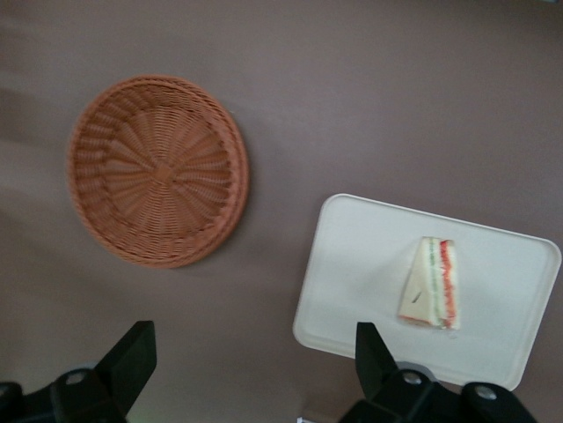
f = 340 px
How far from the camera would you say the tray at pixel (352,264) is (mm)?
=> Approximately 561 mm.
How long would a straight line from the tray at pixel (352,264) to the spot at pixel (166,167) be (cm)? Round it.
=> Looks like 34 cm.
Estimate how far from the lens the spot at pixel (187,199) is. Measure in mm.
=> Looks like 563 mm.
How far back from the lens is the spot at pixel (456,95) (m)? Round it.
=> Estimated at 0.52 m.
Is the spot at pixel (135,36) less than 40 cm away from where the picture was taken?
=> No.
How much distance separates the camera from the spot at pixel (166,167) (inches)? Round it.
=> Looks like 22 in.
